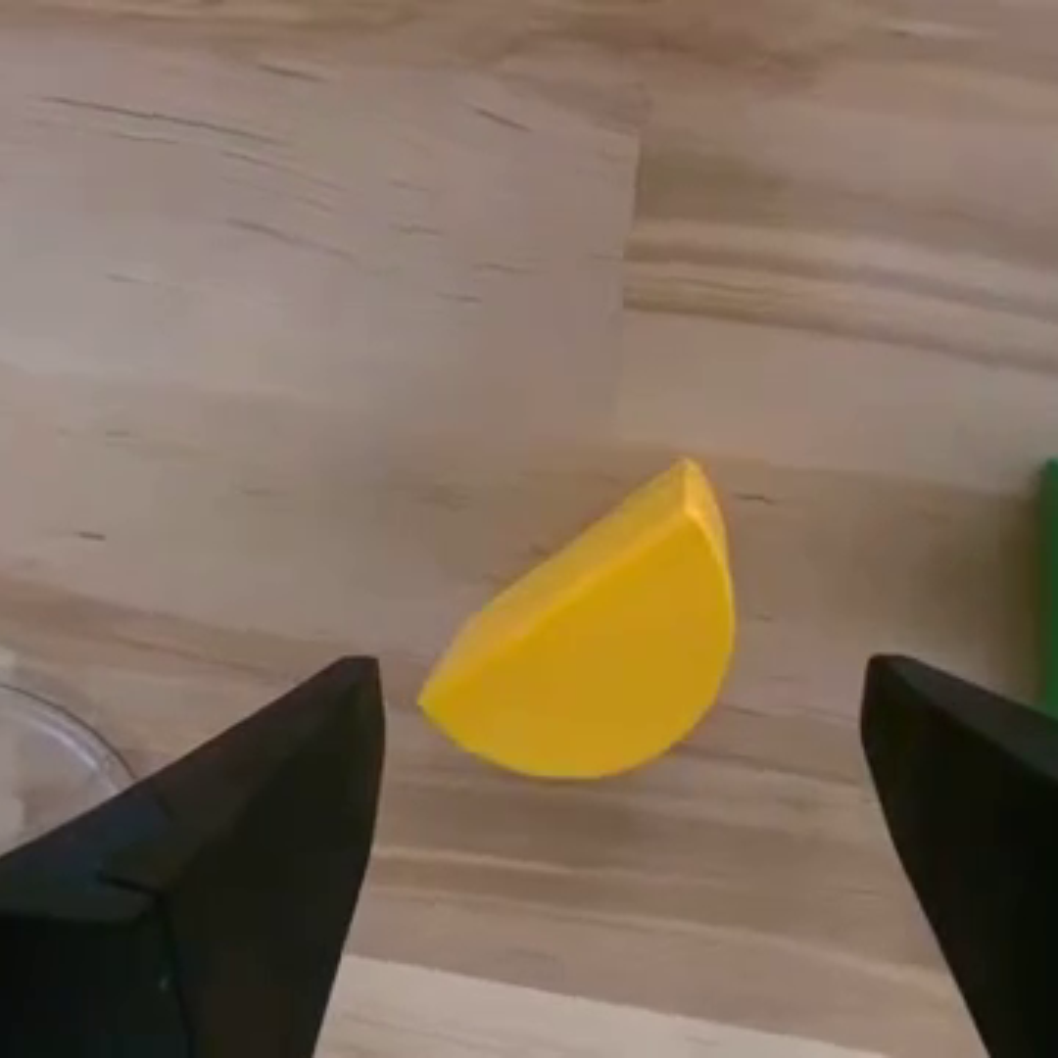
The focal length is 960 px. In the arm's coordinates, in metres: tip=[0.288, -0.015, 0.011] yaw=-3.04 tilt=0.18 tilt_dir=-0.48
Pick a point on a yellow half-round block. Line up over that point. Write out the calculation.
Yellow half-round block: pixel (589, 645)
Where the gripper would land: (641, 694)
Offset right in the picture: about -0.006 m
Offset up in the picture: about 0.006 m
Picture right, in the arm's axes = (cos(yaw), sin(yaw)) = (cos(-3.04), sin(-3.04)) = (-0.995, -0.101)
Picture up, in the arm's axes = (-sin(yaw), cos(yaw)) = (0.101, -0.995)
Move = offset right * picture right + offset up * picture up = -0.006 * (-0.995, -0.101) + 0.006 * (0.101, -0.995) = (0.007, -0.005) m
New position = tip + move = (0.288, -0.015) + (0.007, -0.005) = (0.295, -0.020) m
Length of the move = sqrt(0.007^2 + (-0.005)^2) = 0.009 m
Lined up to begin with (within 0.02 m)? 0.009 < 0.02, so yes
